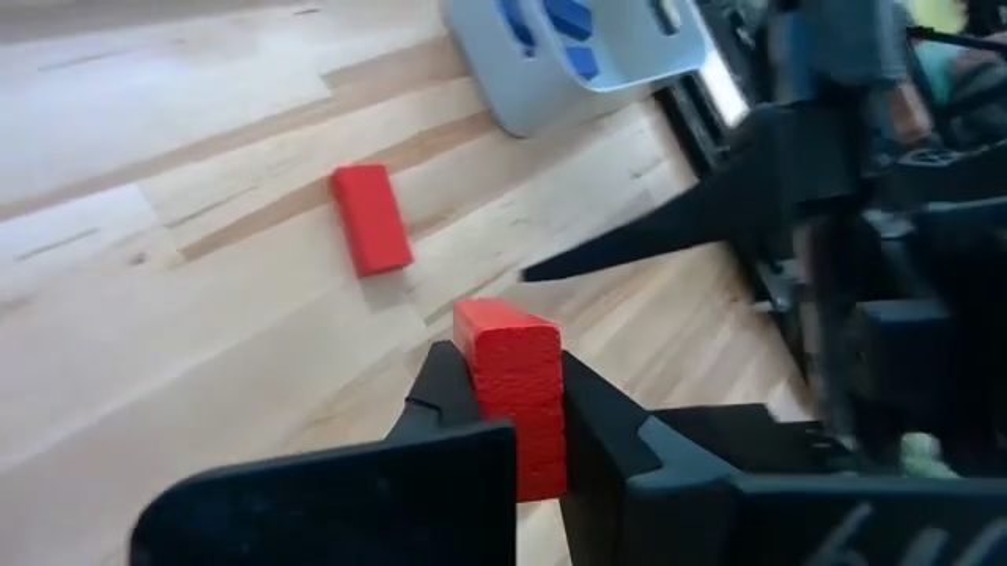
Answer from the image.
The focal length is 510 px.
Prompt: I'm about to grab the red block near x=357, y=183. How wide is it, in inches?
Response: 1.3 in

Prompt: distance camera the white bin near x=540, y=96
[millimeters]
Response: 336 mm

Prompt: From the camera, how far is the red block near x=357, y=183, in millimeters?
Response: 280 mm

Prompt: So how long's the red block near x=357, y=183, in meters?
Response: 0.061 m

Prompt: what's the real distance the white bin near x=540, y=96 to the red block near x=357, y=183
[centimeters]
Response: 13.7 cm

